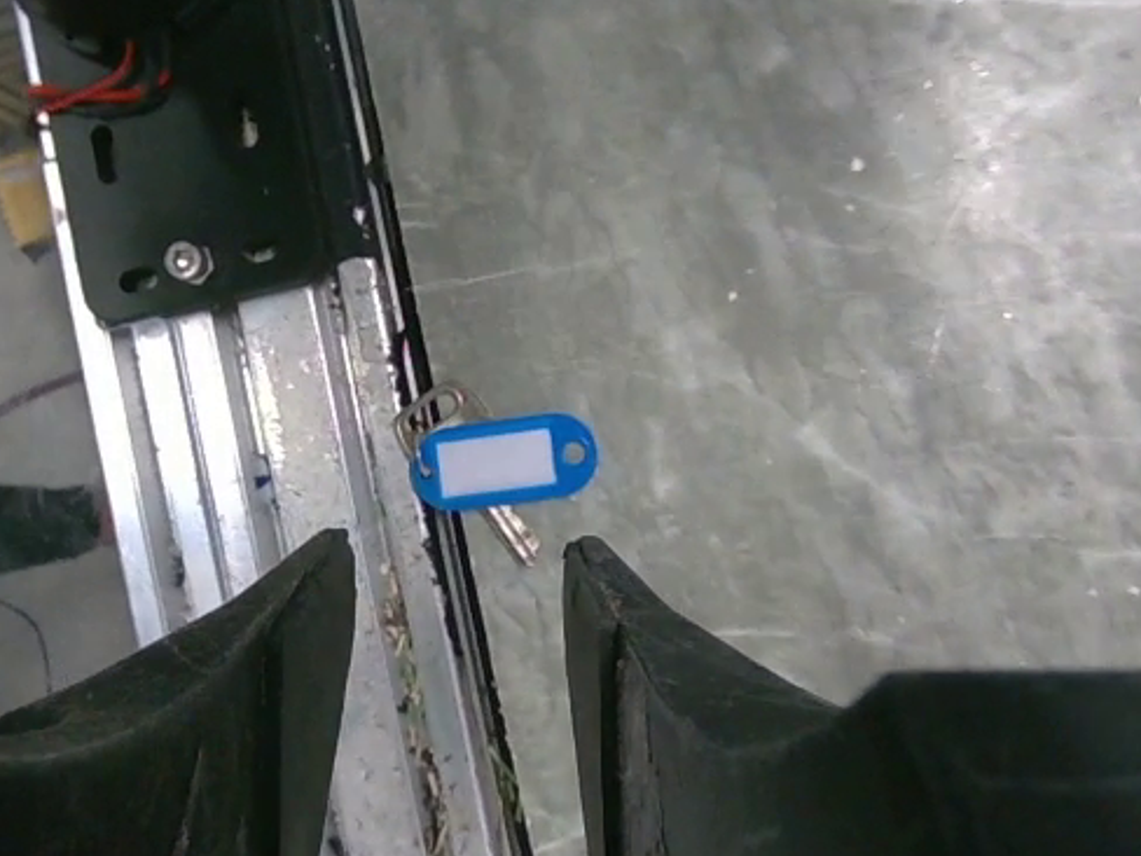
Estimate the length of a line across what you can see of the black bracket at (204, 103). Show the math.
Actual size ≈ 8.2 cm
Endpoints: (55, 130), (349, 77)
Size in the image = √((349 - 55)² + (130 - 77)²) = 299 px
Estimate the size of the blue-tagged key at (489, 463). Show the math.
Actual size ≈ 5.0 cm
Endpoints: (411, 472), (597, 453)
Size in the image = √((597 - 411)² + (472 - 453)²) = 187 px
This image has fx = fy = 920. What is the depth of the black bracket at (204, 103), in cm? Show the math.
Distance = focal length × actual size / size in the image = 920 × 8.2 / 299 = 25.2 cm
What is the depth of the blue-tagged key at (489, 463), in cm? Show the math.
Distance = focal length × actual size / size in the image = 920 × 5.0 / 187 = 24.6 cm
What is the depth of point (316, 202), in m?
0.241
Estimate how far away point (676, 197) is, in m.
0.237
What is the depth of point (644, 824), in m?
0.064
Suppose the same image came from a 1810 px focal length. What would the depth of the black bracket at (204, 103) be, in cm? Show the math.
Distance = focal length × actual size / size in the image = 1810 × 8.2 / 299 = 49.6 cm
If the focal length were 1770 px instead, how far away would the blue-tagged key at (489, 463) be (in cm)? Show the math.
Distance = focal length × actual size / size in the image = 1770 × 5.0 / 187 = 47.3 cm
